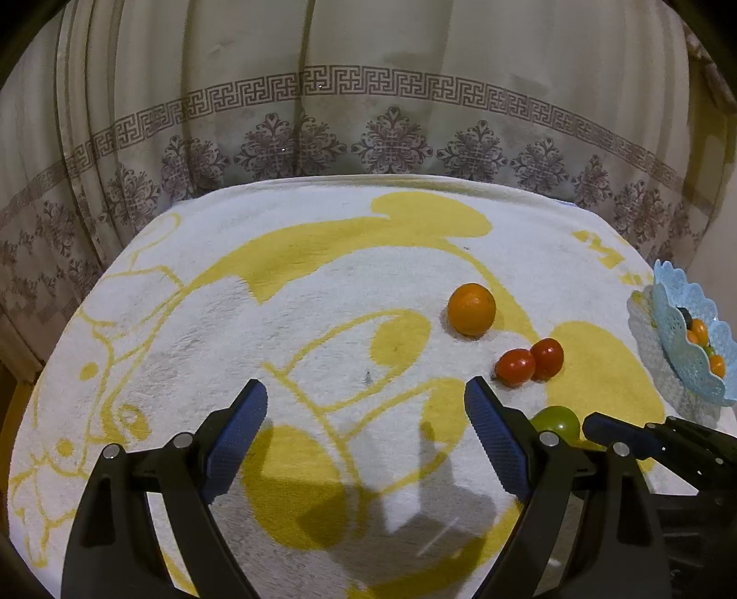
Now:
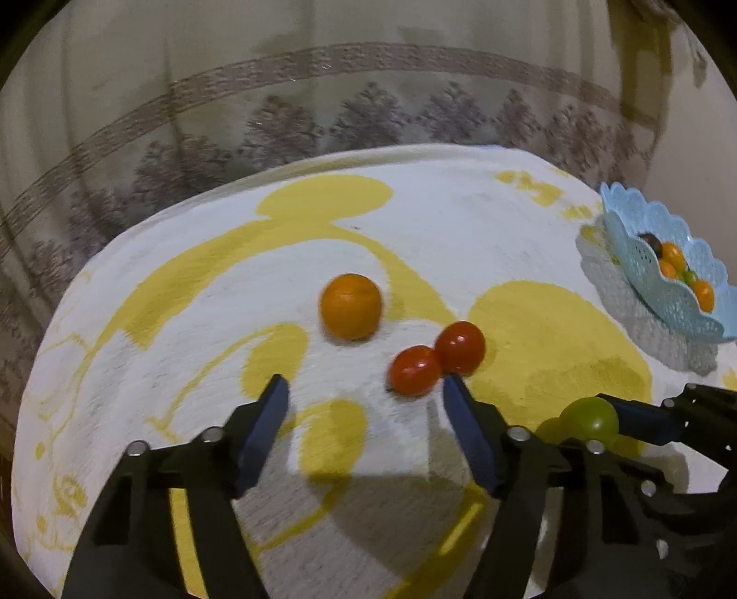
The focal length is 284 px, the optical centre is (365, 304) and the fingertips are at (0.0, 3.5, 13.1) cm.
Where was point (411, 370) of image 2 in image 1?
[515, 365]
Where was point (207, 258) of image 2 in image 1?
[326, 236]
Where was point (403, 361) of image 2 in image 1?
[510, 358]
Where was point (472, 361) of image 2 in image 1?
[553, 368]
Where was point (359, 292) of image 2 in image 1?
[486, 299]
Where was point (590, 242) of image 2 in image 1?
[637, 305]
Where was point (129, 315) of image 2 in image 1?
[240, 266]
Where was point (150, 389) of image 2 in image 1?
[269, 337]
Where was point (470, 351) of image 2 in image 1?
[555, 361]
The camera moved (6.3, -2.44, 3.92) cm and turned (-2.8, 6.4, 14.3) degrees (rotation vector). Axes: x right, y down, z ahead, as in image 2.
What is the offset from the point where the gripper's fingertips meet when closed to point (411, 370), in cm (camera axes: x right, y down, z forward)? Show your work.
Match in image 1: (515, 365)
Lens distortion: too large to triangulate
Estimated depth ≈ 13.5 cm
Right of the camera = (x − centre x) × depth / focal length = (411 − 365) × 13.5 / 284 = 2.2 cm
Down from the camera = (y − centre y) × depth / focal length = (370 − 304) × 13.5 / 284 = 3.1 cm
From the fingertips = (right, down, depth) − fingertips = (2.2, 3.1, 13.5) − (0.0, 3.5, 13.1) = (2.2, -0.4, 0.4) cm
Would the fingertips close on that exact spot? maybe
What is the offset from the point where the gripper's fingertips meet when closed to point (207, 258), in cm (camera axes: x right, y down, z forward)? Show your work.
Match in image 1: (326, 236)
Lens distortion: too large to triangulate
Estimated depth ≈ 23.3 cm
Right of the camera ≈ -14.8 cm
Down from the camera ≈ -4.3 cm
From the fingertips = (right, down, depth) − fingertips = (-14.8, -4.3, 23.3) − (0.0, 3.5, 13.1) = (-14.8, -7.8, 10.2) cm
Would the fingertips close on that exact spot? no
